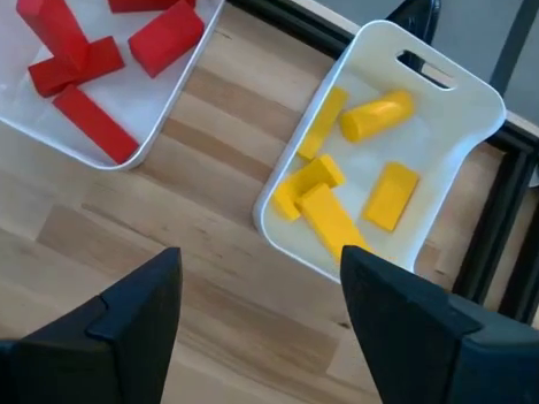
Which direction, left or right, should a viewer glance to move from the yellow cylinder at x=385, y=112 over to the red block at x=170, y=35 in this picture? Left.
If you slide a card upward over the picture from the bottom, which of the yellow block at x=398, y=181 or the red block at x=170, y=35 disappears later? The red block.
To widen the gap between the red block at x=170, y=35 and the yellow block at x=398, y=181, which way in the picture should the red block at x=170, y=35 be slid, left or right? Left.
